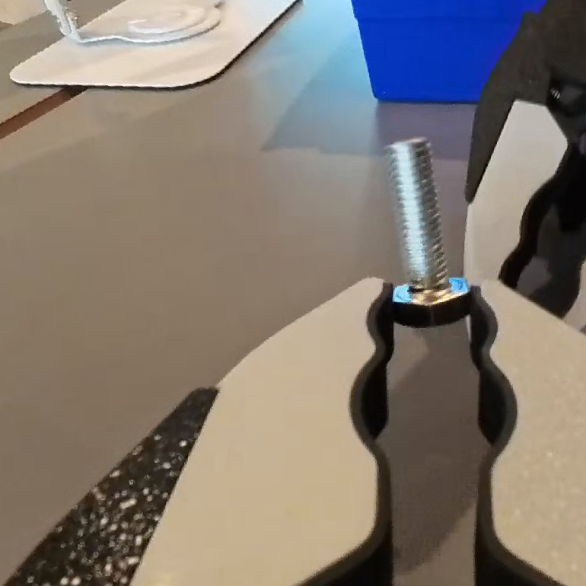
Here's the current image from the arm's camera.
3D distance between the spot at pixel (426,331) and the bolt at (417,212) (meters):
0.124
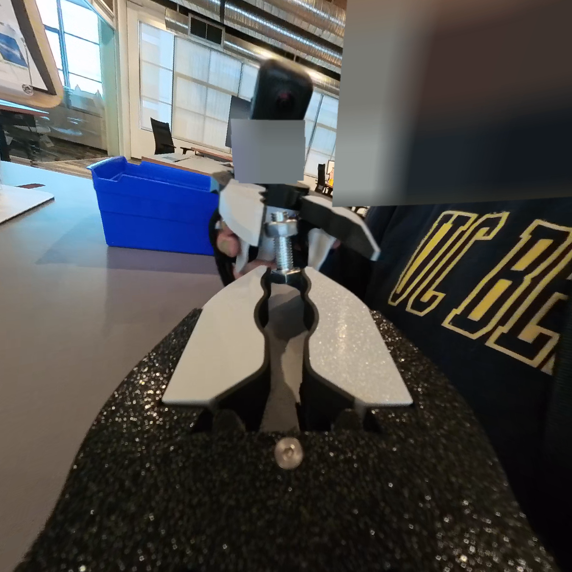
3D distance between the glossy blue plastic bin at (155,213) and the smooth matt grey table at (77,309) (meters):
0.171
